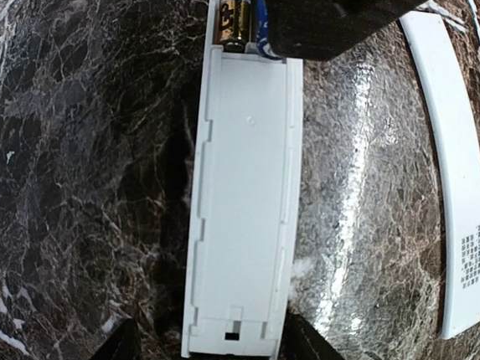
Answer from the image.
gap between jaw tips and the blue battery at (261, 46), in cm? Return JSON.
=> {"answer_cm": 9.4}
